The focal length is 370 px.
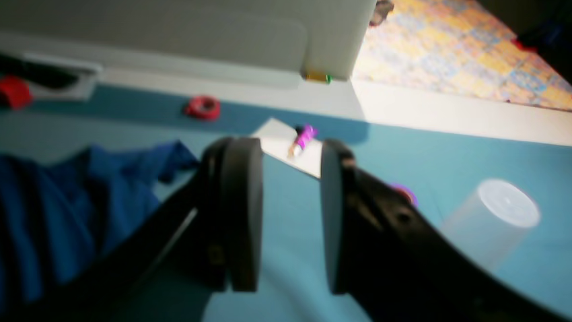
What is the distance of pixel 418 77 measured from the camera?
31.59 inches

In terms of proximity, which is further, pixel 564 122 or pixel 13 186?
pixel 564 122

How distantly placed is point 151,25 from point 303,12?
27.1 cm

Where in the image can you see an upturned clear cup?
(492, 221)

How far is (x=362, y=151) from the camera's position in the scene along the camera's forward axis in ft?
1.854

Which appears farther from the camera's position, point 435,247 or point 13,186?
point 13,186

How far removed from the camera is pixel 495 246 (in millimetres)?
359

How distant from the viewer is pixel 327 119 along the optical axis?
0.627 metres

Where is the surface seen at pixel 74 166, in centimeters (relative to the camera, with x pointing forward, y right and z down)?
(43.2, -24.7, 0.6)

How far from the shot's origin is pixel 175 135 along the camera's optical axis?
540mm

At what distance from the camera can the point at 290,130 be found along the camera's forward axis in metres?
0.595

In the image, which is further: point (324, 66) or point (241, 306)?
point (324, 66)

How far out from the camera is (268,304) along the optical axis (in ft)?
1.220

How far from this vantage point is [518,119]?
0.736 metres

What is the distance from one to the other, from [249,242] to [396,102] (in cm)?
66.8

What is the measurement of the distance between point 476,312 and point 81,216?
0.416 meters

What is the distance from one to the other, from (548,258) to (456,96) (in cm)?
38.7

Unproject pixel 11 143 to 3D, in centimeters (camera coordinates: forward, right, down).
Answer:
(46.9, -34.9, -2.3)
